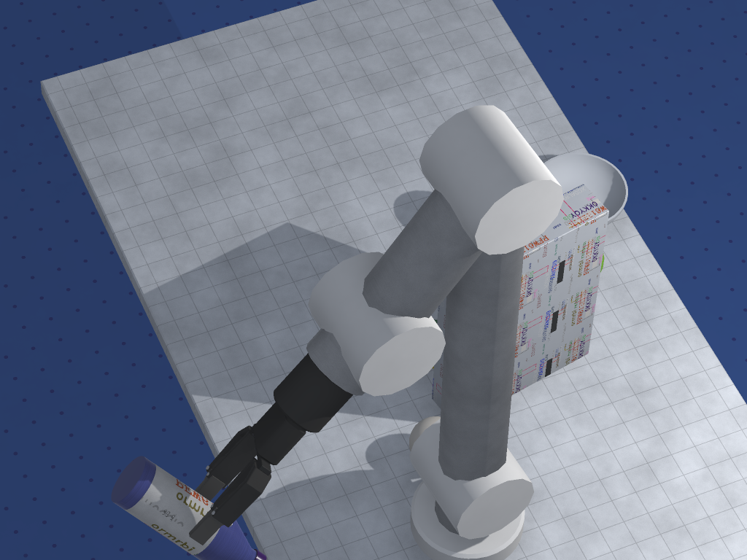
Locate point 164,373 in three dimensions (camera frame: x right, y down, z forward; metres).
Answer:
(-0.339, 0.152, 4.352)

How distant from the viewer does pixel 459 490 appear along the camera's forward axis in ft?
10.425

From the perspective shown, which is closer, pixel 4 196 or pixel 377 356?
pixel 377 356

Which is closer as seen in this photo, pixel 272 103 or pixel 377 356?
pixel 377 356

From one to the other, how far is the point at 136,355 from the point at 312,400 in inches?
59.00

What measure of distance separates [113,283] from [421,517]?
130.8 cm

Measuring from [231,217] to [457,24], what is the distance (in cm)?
48.1

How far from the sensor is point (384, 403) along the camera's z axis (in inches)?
135.18

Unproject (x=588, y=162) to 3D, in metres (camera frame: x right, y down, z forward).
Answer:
(0.293, -0.160, 3.655)

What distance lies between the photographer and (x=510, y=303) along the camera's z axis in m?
2.917

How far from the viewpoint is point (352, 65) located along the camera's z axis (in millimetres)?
3795

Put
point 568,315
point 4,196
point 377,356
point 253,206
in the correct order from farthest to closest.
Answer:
point 4,196, point 253,206, point 568,315, point 377,356

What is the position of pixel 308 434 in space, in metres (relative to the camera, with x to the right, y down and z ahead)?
(-0.083, 0.196, 3.401)

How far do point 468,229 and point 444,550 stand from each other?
628 mm

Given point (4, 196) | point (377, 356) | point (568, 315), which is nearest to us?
point (377, 356)

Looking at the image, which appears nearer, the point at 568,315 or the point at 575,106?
the point at 568,315

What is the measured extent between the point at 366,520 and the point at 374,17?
0.860 meters

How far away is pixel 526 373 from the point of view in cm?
342.7

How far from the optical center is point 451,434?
3.119 metres

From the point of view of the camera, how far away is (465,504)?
316.9 centimetres

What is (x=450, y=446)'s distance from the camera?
3.140 meters

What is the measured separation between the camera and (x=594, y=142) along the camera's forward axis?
15.363 feet

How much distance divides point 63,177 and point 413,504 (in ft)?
4.910
